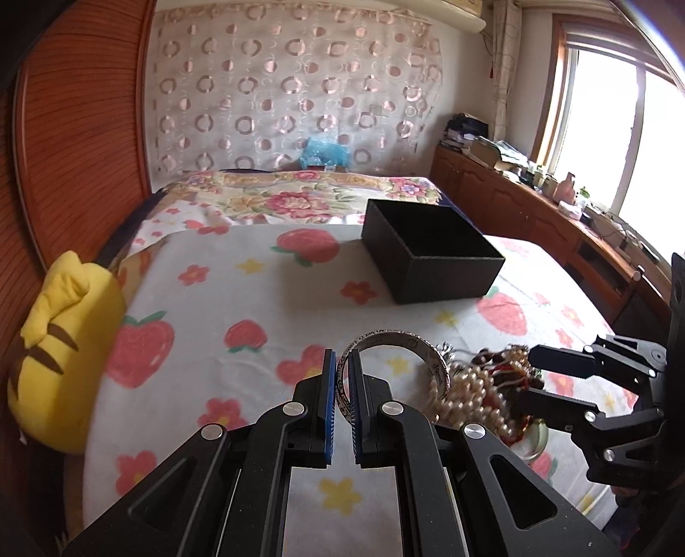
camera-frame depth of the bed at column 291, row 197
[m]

1.10 meters

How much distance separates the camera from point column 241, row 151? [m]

1.69 meters

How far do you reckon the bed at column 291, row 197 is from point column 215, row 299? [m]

0.97 meters

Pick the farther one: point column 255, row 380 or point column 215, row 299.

point column 215, row 299

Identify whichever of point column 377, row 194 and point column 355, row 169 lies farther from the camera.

point column 355, row 169

